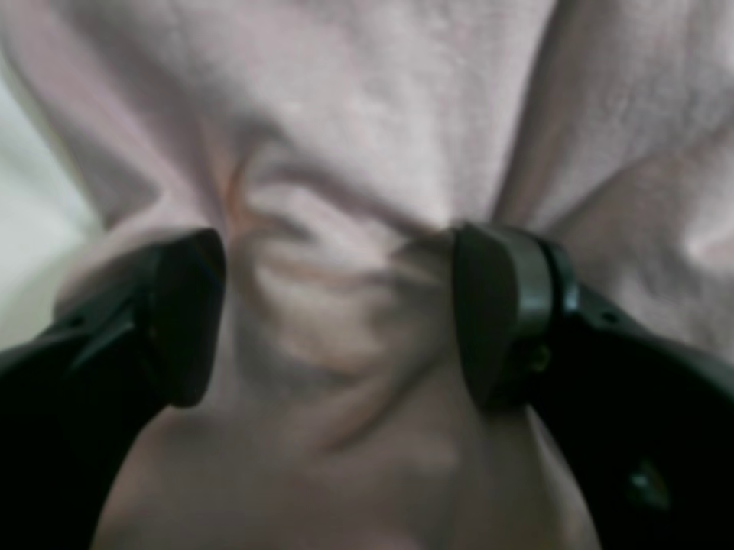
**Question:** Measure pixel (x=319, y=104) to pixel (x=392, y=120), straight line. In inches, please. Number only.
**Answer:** 0.7

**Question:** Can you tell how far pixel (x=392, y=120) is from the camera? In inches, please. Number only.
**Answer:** 4.1

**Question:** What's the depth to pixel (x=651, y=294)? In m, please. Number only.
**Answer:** 0.101

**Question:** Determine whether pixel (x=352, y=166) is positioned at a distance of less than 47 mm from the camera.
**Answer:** No

